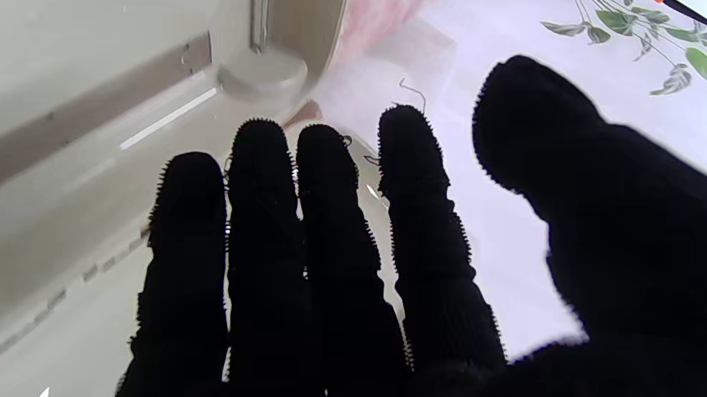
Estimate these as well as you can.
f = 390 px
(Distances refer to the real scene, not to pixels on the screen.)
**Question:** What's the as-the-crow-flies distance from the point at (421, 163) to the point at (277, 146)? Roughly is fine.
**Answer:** About 42 mm

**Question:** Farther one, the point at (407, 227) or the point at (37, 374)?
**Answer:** The point at (37, 374)

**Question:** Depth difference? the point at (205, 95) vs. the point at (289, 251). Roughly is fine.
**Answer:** About 162 mm

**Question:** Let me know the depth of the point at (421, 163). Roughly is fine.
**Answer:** About 112 mm

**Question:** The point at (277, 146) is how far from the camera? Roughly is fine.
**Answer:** About 115 mm

